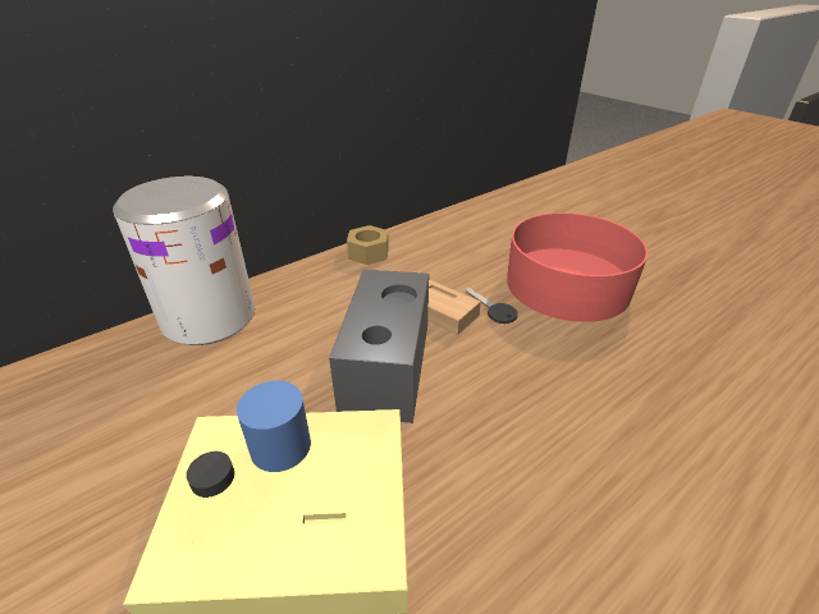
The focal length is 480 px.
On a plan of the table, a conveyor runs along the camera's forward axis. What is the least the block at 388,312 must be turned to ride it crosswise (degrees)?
approximately 83°
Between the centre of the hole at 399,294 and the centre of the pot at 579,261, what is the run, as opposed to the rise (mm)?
approximately 175 mm
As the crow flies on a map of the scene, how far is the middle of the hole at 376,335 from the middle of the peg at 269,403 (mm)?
approximately 81 mm
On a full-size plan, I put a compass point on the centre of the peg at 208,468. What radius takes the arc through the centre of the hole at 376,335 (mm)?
approximately 117 mm
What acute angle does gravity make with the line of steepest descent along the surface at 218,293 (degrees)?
approximately 0°
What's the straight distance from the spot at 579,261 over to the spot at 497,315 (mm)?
approximately 118 mm
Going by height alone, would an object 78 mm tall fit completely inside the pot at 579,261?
nope
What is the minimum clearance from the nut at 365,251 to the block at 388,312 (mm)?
approximately 89 mm
